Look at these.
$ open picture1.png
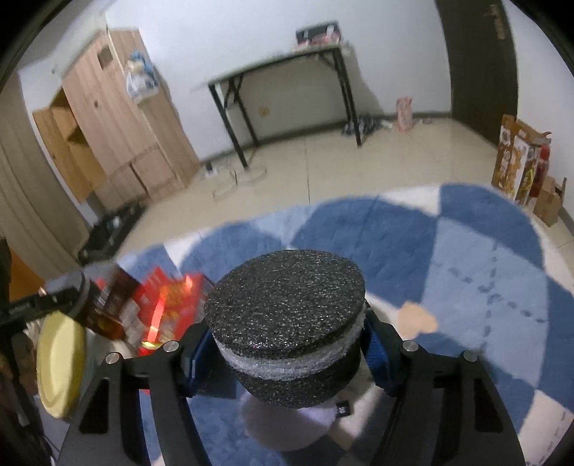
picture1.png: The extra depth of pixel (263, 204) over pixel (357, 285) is one thousand two hundred twenty-seven millimetres.
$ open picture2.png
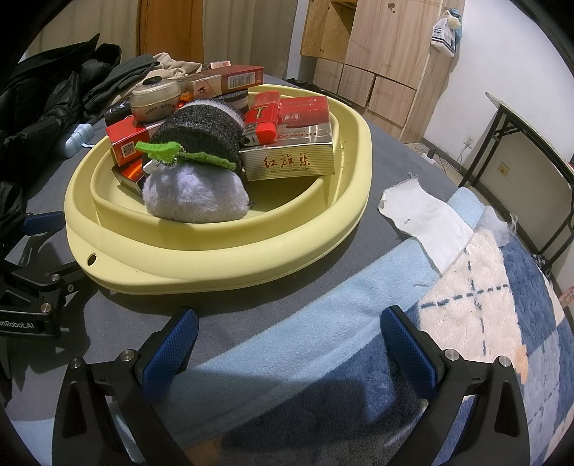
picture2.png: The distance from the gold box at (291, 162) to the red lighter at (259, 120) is forty-one millimetres.
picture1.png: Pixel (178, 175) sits one thousand seven hundred sixty-nine millimetres from the camera.
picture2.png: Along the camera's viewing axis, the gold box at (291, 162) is one hundred forty millimetres out.
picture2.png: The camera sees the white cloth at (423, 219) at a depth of one hundred sixty millimetres.
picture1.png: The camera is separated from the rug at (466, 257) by one hundred fifty-six millimetres.
